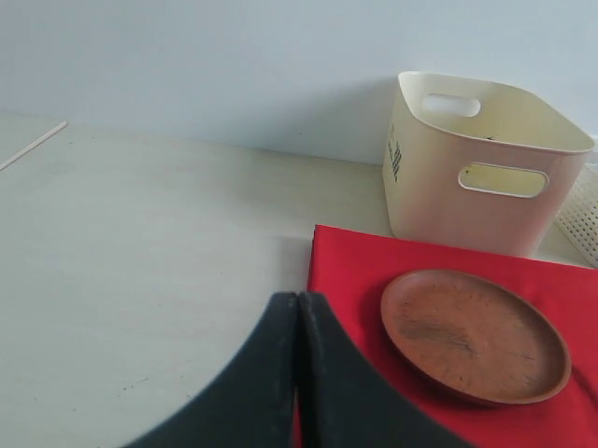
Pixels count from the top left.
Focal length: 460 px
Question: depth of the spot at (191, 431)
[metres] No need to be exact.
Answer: The z-distance from the camera to the spot at (191, 431) is 0.06 m.

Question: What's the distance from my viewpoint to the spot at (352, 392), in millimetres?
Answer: The spot at (352, 392) sits 73 mm from the camera.

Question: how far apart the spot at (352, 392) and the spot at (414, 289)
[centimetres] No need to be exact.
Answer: The spot at (352, 392) and the spot at (414, 289) are 37 cm apart.

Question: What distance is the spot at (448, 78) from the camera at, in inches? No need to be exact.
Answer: Along the camera's viewing axis, the spot at (448, 78) is 25 in out.

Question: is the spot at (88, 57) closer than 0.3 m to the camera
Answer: No

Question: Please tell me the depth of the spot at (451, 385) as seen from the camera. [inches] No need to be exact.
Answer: From the viewpoint of this photo, the spot at (451, 385) is 13 in away.

